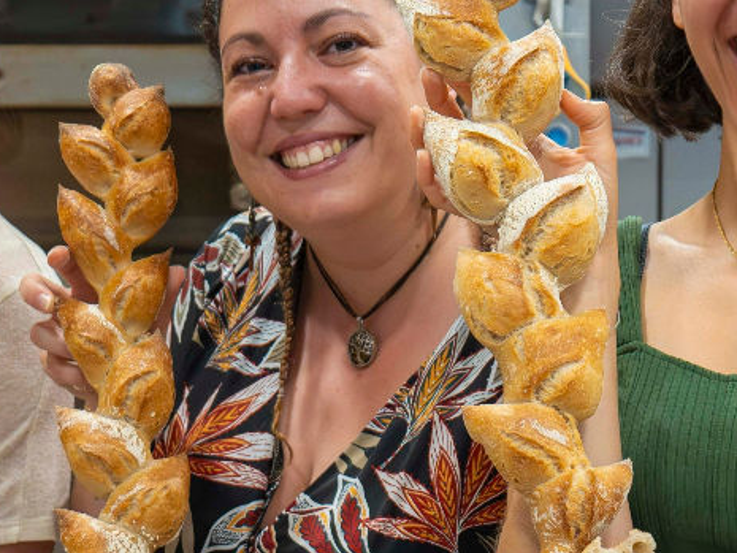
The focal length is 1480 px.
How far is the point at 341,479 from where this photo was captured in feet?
5.06

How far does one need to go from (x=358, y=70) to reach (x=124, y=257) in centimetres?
33

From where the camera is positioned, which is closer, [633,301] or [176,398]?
[633,301]

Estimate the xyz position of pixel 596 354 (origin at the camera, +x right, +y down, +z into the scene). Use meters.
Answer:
(0.18, 0.06, 1.20)

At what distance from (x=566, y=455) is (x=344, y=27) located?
613 millimetres

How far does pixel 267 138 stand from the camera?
5.24 ft

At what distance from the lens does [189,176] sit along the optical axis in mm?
2688

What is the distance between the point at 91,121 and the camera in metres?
2.68

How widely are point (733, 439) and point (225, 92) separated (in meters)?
0.70

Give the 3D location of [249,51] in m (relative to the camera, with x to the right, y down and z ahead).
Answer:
(-0.13, -0.25, 1.62)

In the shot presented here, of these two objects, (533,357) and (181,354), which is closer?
(533,357)

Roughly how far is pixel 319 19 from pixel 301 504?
1.69ft

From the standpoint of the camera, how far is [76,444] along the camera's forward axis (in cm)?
147

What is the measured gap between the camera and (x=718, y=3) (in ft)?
4.14

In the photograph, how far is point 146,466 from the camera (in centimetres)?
147

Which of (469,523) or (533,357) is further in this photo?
(469,523)

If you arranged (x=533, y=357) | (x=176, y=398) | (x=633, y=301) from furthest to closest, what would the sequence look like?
(x=176, y=398)
(x=633, y=301)
(x=533, y=357)

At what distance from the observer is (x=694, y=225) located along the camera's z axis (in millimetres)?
1483

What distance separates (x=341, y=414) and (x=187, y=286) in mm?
324

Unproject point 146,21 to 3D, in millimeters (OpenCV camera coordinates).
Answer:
(-403, -463, 2660)

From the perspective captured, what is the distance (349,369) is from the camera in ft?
5.47

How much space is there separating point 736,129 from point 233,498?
64 cm

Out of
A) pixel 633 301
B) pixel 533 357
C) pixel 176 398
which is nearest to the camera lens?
pixel 533 357
